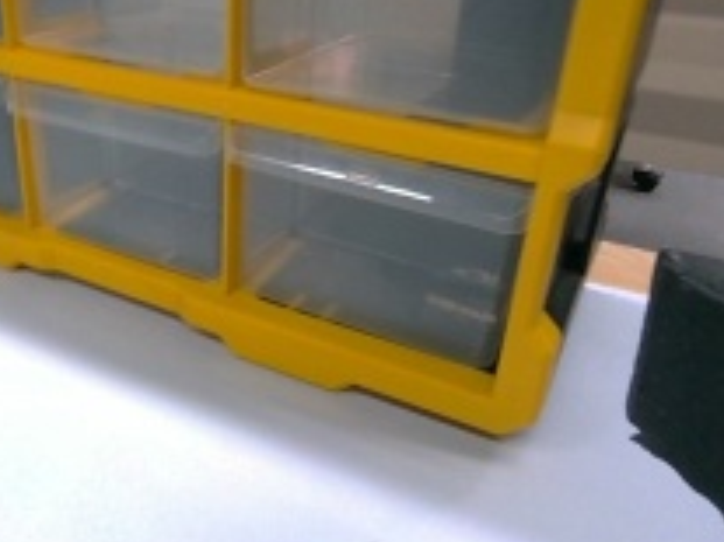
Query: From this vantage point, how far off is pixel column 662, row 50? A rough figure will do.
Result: 1.37 m
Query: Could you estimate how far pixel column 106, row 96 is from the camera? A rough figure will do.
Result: 0.31 m
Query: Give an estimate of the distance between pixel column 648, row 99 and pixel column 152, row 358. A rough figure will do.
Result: 1.28 m
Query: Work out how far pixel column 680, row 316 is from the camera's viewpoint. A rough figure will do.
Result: 0.10 m
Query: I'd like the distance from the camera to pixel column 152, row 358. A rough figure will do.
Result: 0.33 m
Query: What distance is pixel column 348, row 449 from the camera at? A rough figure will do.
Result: 0.30 m
